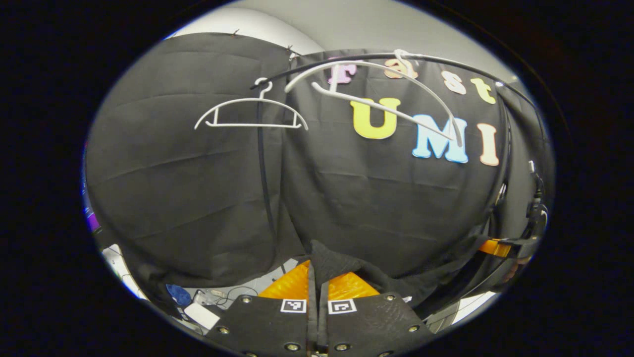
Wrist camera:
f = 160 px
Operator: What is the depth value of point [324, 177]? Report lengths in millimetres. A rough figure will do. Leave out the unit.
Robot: 1064
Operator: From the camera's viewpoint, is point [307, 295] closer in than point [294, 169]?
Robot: yes
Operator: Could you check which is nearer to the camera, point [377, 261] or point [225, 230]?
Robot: point [225, 230]
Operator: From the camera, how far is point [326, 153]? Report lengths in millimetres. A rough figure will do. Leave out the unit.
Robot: 1035
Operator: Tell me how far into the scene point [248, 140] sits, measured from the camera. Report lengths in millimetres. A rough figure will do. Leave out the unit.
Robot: 897
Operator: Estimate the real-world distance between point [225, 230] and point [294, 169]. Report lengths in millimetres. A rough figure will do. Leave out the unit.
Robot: 682
